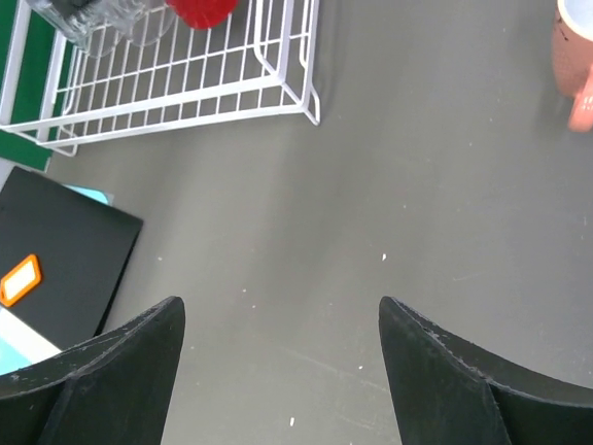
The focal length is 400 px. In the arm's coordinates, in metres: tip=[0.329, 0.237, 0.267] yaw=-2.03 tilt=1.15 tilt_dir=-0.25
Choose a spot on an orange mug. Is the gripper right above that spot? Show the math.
Orange mug: at (592, 81)
Going straight down, the gripper lands at: (397, 330)
Error right in the picture ~ 0.151 m
Error up in the picture ~ 0.154 m
Picture right, in the arm's axes = (cos(yaw), sin(yaw)) = (cos(-2.03), sin(-2.03)) = (-0.443, -0.896)
Picture up, in the arm's axes = (-sin(yaw), cos(yaw)) = (0.896, -0.443)
Move = error right * picture right + error up * picture up = 0.151 * (-0.443, -0.896) + 0.154 * (0.896, -0.443) = (0.071, -0.204) m
Goal = tip + move = (0.329, 0.237) + (0.071, -0.204) = (0.400, 0.033) m
Distance to move = sqrt(0.071**2 + (-0.204)**2) = 0.216 m
Lined up (within 0.02 m)? 0.216 >= 0.02, so no
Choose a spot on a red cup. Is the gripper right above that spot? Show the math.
Red cup: at (203, 14)
Going straight down, the gripper lands at: (397, 330)
Error right in the picture ~ -0.180 m
Error up in the picture ~ 0.345 m
Picture right, in the arm's axes = (cos(yaw), sin(yaw)) = (cos(-2.03), sin(-2.03)) = (-0.443, -0.896)
Picture up, in the arm's axes = (-sin(yaw), cos(yaw)) = (0.896, -0.443)
Move = error right * picture right + error up * picture up = -0.180 * (-0.443, -0.896) + 0.345 * (0.896, -0.443) = (0.389, 0.008) m
Goal = tip + move = (0.329, 0.237) + (0.389, 0.008) = (0.718, 0.245) m
Distance to move = sqrt(0.389**2 + 0.008**2) = 0.389 m
Lined up (within 0.02 m)? 0.389 >= 0.02, so no
